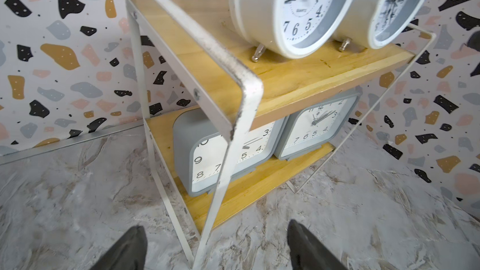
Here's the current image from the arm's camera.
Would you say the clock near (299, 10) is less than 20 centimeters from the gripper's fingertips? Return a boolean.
true

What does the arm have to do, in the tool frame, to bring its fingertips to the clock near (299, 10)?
right by 5.7 centimeters, up by 9.4 centimeters, forward by 9.2 centimeters

